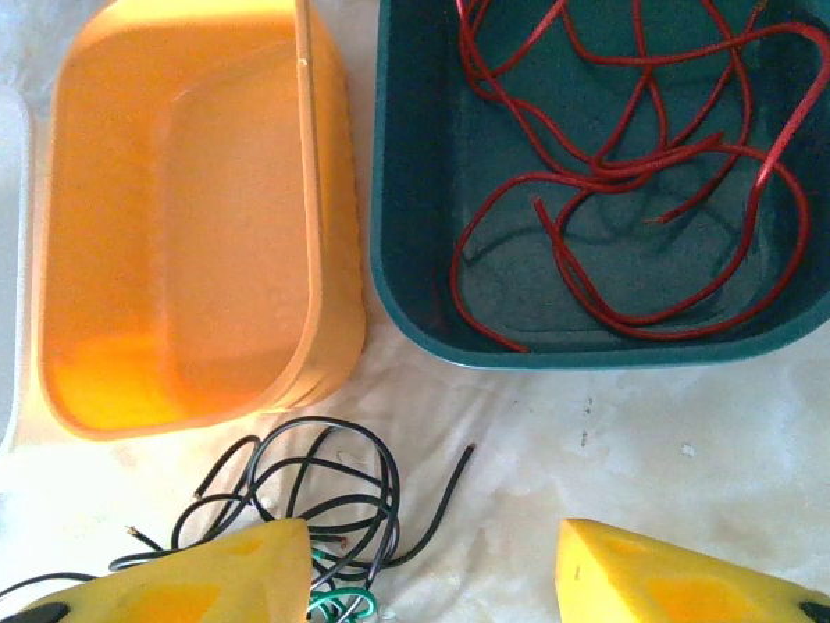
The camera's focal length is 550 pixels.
Input: If the robot grabbed at the view's centre and missed the orange bin near column 202, row 284, on which side of the orange bin near column 202, row 284 did that attempt land, right or left?
Output: Right.
Input: If you covered the left half of this photo with your hand, would most of the orange bin near column 202, row 284 still be visible?
Output: No.
